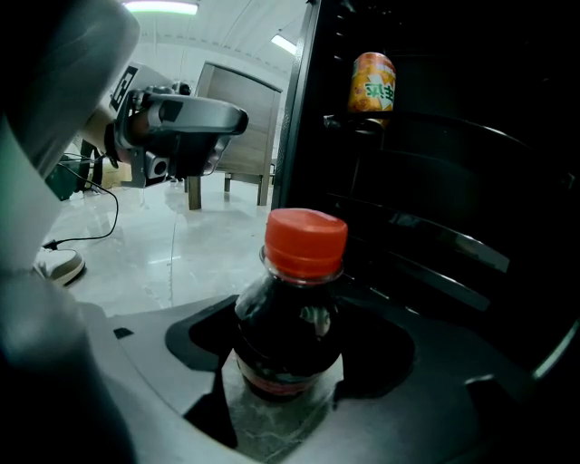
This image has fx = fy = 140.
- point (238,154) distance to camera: 0.698 meters.
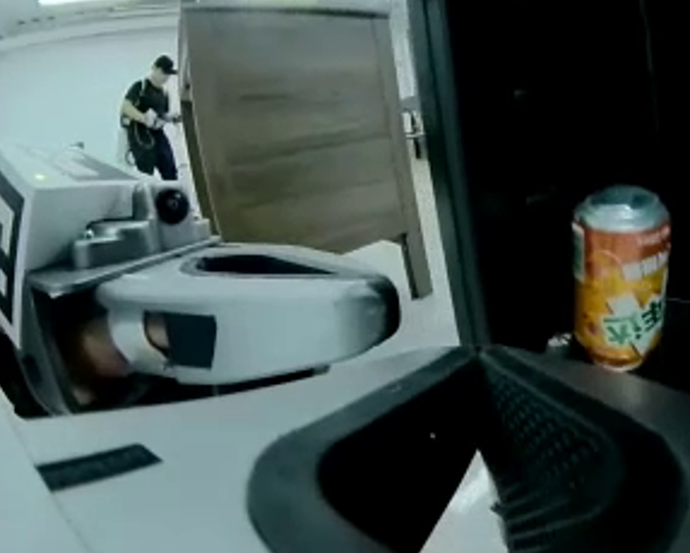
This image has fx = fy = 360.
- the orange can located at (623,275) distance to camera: 0.171 meters.
